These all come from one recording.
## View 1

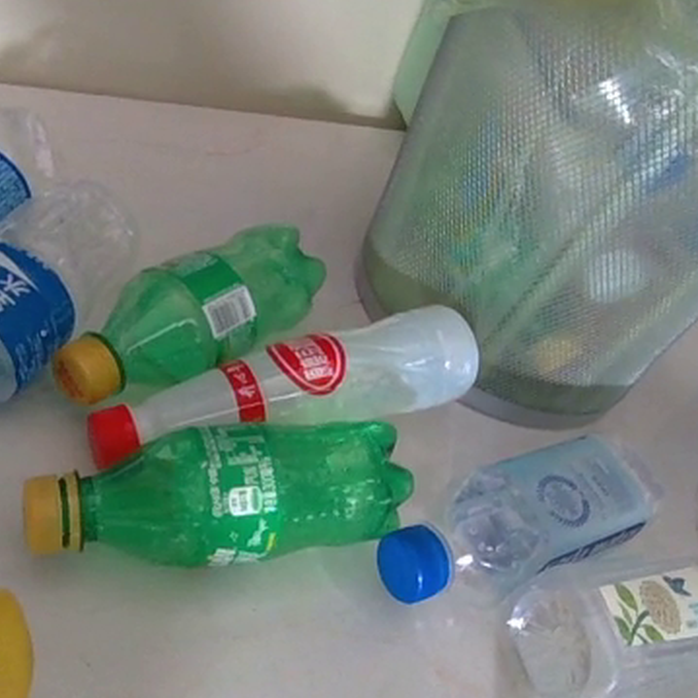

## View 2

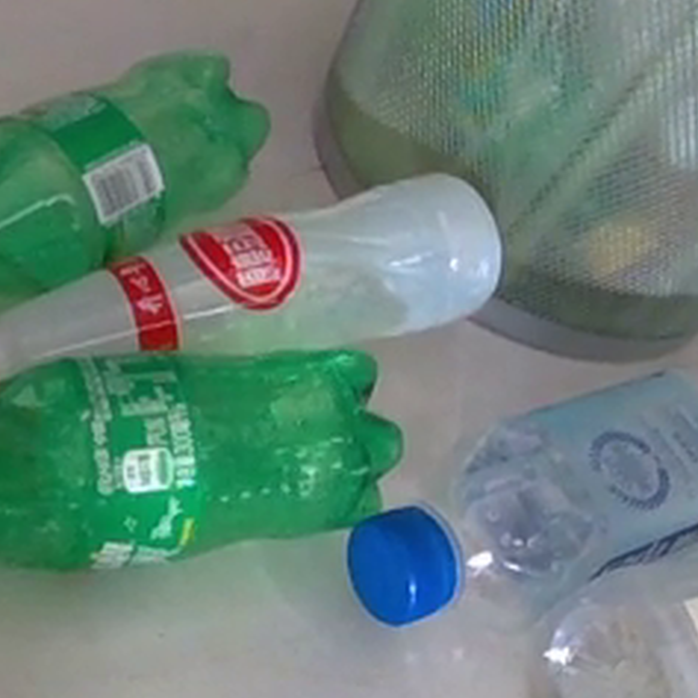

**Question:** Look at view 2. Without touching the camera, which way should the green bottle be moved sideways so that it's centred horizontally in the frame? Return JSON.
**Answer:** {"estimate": "right"}

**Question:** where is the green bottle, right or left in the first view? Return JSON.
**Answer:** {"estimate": "left"}

